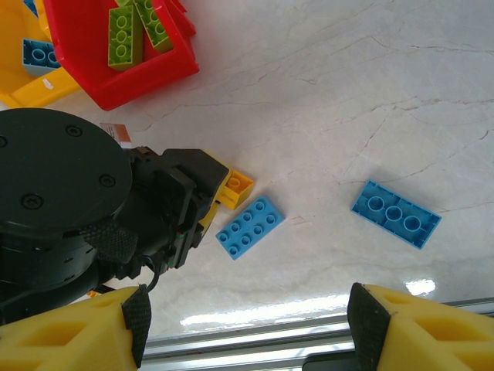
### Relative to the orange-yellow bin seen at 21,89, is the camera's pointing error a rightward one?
yes

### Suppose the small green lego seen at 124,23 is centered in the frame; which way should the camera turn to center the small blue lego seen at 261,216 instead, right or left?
right

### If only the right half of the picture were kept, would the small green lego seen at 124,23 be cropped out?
yes

